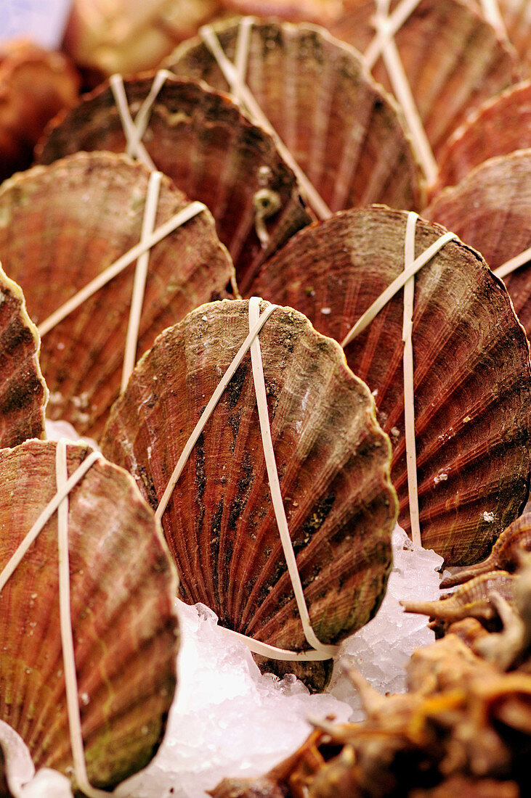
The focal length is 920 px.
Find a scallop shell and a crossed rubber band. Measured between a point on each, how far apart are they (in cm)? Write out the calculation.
Scallop shell: pixel (239, 483), depth ≈ 28.6 cm
Crossed rubber band: pixel (273, 485), depth ≈ 27.5 cm
Gap in the image plane ≈ 1.1 cm
Depth gap = 28.6 − 27.5 = 1.1 cm
Straight-line distance = √(gap in the image plane² + depth gap²) = √(1.1² + 1.1²) = 1.6 cm
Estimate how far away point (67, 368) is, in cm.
36.5
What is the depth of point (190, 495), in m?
0.29
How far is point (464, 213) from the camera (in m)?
0.33
